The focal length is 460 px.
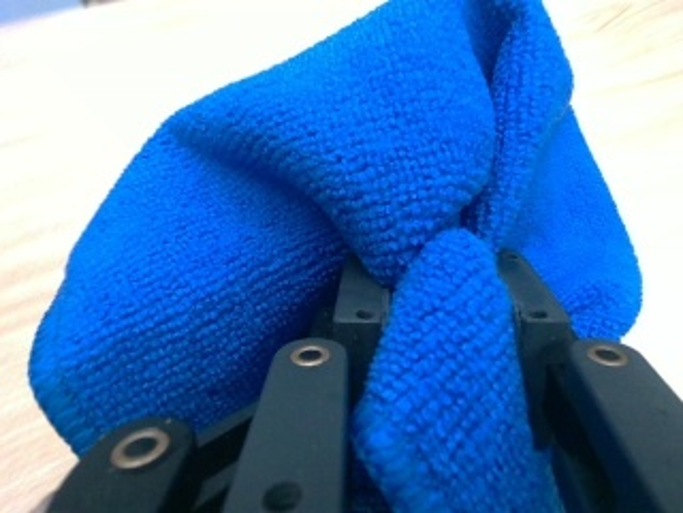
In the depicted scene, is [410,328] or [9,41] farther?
[9,41]

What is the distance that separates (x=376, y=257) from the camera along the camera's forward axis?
89 millimetres

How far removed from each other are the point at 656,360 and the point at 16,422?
0.211 meters

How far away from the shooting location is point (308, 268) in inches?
3.78

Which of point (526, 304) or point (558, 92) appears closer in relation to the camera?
point (526, 304)

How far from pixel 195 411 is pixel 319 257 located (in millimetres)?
38

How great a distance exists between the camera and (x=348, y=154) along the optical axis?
0.289ft

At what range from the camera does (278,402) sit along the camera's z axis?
0.206 ft

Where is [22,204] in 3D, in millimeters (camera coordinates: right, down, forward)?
(-142, -23, 220)

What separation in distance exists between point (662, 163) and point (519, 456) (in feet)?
0.621

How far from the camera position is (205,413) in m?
0.093

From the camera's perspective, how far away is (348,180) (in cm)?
8.7

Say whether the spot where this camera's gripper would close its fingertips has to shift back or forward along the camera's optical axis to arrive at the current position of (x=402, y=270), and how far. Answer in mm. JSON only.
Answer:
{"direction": "back", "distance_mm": 24}

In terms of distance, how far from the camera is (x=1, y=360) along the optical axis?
0.567 feet

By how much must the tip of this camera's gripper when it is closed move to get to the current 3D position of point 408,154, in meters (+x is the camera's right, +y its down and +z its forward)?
(-0.007, -0.027, -0.023)

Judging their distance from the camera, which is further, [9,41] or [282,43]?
[9,41]

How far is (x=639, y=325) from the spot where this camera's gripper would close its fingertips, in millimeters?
96

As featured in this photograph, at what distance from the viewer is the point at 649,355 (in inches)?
5.77

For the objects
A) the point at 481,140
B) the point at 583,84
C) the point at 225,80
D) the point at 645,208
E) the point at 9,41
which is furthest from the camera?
the point at 9,41

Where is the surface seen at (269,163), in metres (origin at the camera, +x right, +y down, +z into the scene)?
(-0.014, -0.018, 0.091)

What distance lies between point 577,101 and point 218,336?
0.727 ft

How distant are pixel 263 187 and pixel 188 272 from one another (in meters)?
0.022

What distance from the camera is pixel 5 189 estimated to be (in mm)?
227

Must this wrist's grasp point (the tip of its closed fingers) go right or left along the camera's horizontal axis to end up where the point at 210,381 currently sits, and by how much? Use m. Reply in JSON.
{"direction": "left", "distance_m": 0.046}

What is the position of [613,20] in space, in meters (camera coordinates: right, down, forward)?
(0.170, -0.148, 0.273)

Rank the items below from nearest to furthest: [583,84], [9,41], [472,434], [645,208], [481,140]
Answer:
[472,434], [481,140], [645,208], [583,84], [9,41]

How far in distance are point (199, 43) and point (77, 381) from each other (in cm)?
25.9
